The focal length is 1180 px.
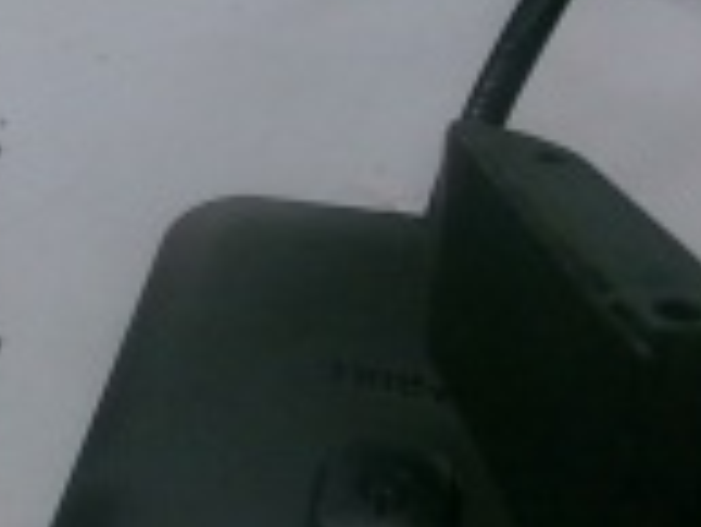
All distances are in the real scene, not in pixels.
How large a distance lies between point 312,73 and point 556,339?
7.07 inches

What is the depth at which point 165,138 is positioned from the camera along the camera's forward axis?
0.24 meters

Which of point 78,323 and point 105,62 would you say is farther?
point 105,62

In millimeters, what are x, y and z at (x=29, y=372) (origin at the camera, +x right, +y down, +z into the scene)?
(-54, 18, 194)

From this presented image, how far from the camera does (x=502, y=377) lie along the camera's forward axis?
0.10m

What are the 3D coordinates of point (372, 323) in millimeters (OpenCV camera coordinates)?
(2, 6, 127)

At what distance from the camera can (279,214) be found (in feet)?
0.46

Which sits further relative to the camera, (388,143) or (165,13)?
(165,13)

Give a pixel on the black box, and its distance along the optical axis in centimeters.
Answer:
[317, 491], 11.0 centimeters

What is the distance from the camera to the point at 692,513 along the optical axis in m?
0.08

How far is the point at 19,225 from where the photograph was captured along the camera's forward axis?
219 millimetres

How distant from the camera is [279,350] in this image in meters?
0.12

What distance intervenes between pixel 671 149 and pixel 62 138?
11.9 centimetres

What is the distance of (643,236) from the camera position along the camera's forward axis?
8.7cm

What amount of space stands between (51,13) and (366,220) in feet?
0.53

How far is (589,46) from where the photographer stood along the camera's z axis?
26.5 centimetres

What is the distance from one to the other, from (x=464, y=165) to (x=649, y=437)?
29 mm

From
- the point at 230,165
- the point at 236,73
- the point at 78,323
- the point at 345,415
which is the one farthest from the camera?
the point at 236,73
